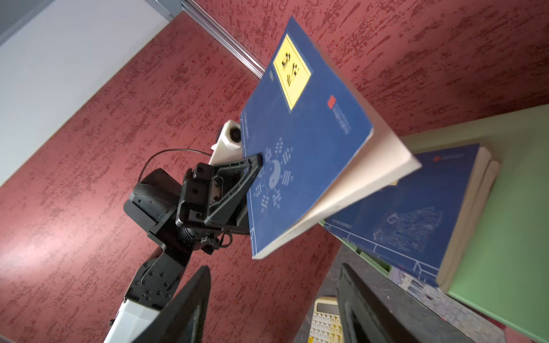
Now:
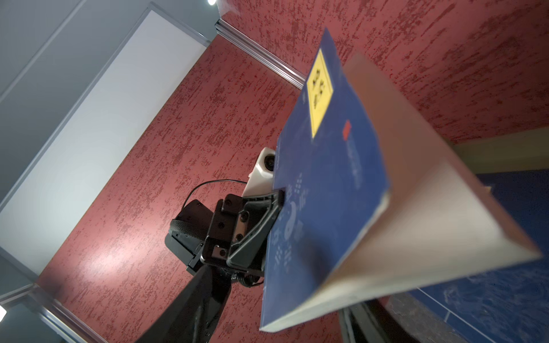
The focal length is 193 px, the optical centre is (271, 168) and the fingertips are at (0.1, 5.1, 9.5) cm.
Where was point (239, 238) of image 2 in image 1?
[216, 199]
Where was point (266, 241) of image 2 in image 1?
[246, 198]
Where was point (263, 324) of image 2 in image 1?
[255, 253]
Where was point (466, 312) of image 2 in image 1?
[386, 241]
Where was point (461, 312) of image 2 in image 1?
[383, 242]
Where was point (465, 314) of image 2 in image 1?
[386, 243]
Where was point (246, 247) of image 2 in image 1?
[227, 204]
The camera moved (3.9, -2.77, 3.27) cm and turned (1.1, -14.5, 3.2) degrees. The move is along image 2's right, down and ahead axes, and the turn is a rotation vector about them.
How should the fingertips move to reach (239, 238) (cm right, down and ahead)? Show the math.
Match in image 1: (216, 199)
Lens distortion: small
With the camera's turn undone = (216, 199) rotated by (-1.1, 14.5, -3.2) degrees = (268, 203)
Shift in y = 203 − 238 = -35 px
Pixels from centre = 203 − 168 = 35 px
Depth = (focal length × move down − pixels from centre × move ahead) / shift = (193 × (-2.77) − 35 × 3.27) / (-35) = (-534.61 − 114.45) / (-35) = -649.06 / (-35) = 18.5 cm
Right of the camera ≈ -3.1 cm
Down from the camera ≈ 6.3 cm
Offset = (right, down, depth) − fingertips = (-3.1, 6.3, 18.5) − (0.1, 5.1, 9.5) = (-3.2, 1.2, 9.0) cm
Would the fingertips close on that exact spot? no
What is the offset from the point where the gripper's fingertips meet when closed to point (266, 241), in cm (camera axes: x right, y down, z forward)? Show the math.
Match in image 1: (246, 198)
Lens distortion: small
With the camera's turn undone = (246, 198) rotated by (-1.1, 14.5, -3.2) degrees = (297, 202)
Shift in y = 202 − 241 = -39 px
Pixels from centre = 202 − 168 = 34 px
Depth = (focal length × move down − pixels from centre × move ahead) / shift = (193 × (-2.77) − 34 × 3.27) / (-39) = (-534.61 − 111.18) / (-39) = -645.79 / (-39) = 16.6 cm
Right of the camera ≈ -0.4 cm
Down from the camera ≈ 5.9 cm
Offset = (right, down, depth) − fingertips = (-0.4, 5.9, 16.6) − (0.1, 5.1, 9.5) = (-0.5, 0.8, 7.1) cm
Would the fingertips close on that exact spot? no
